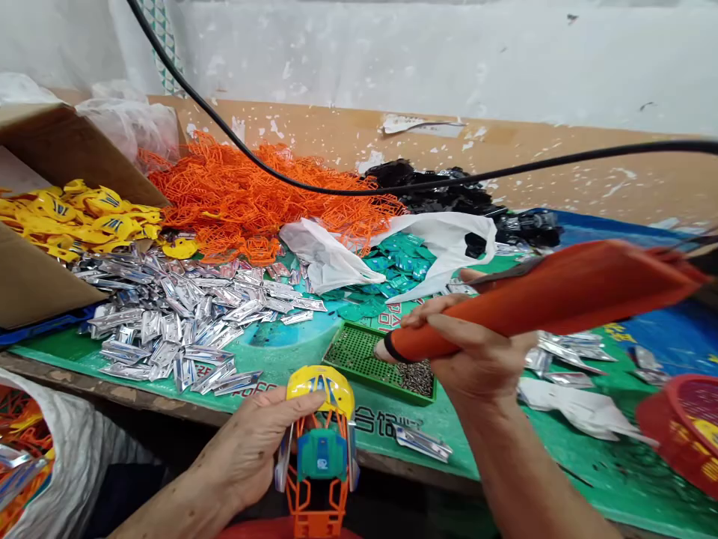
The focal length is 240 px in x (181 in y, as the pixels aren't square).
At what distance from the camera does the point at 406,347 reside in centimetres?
23.0

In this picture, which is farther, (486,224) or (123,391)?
(486,224)

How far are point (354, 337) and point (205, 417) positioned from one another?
218 mm

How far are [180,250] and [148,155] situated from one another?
322 millimetres

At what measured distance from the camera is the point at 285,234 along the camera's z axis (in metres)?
0.54

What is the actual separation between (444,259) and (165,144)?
0.74 meters

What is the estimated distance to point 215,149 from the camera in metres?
0.56

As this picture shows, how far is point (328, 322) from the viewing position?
382 millimetres

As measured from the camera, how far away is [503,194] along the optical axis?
2.925ft

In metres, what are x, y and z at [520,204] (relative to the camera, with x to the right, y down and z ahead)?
(0.510, -0.280, 0.922)

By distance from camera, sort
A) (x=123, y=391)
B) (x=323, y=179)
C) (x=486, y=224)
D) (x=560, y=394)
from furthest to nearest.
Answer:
(x=323, y=179) → (x=486, y=224) → (x=560, y=394) → (x=123, y=391)

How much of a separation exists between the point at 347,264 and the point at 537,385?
0.33 meters

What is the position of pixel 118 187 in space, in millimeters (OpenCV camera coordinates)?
(-478, -221, 386)

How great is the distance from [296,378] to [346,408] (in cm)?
5.8

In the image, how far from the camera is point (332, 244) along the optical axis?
1.412 ft

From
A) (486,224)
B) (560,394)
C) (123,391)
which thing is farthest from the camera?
(486,224)

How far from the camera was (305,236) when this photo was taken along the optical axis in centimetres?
50.7

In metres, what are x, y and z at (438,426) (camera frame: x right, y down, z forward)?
(0.086, 0.236, 0.290)

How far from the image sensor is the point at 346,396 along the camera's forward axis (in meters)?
0.23

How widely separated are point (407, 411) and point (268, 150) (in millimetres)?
846

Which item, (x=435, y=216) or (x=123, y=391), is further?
(x=435, y=216)

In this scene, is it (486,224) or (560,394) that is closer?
(560,394)

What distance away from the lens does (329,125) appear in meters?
0.72
